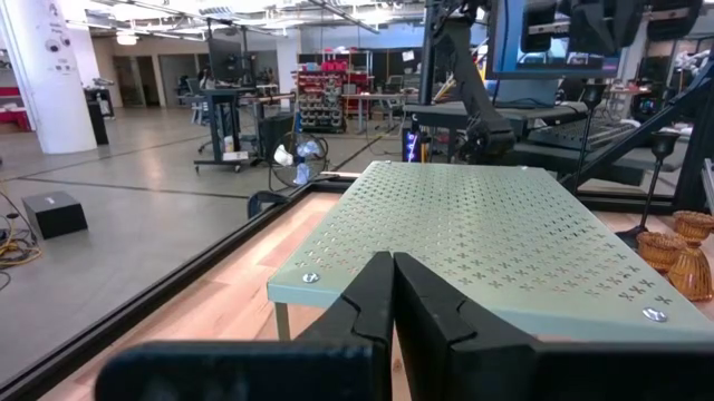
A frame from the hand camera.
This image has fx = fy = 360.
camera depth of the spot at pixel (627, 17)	15 in
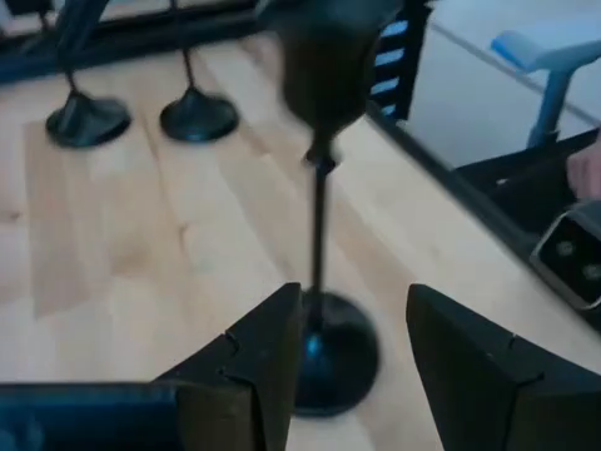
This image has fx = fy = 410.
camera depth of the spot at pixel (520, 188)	23 in
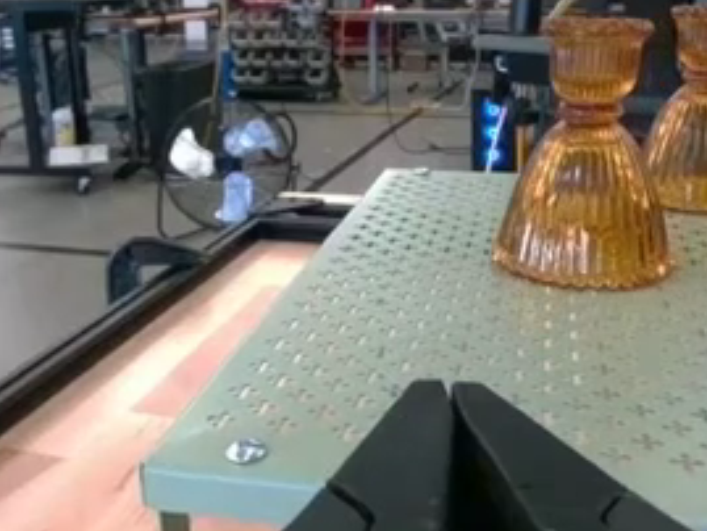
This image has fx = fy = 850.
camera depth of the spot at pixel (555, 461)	3 in
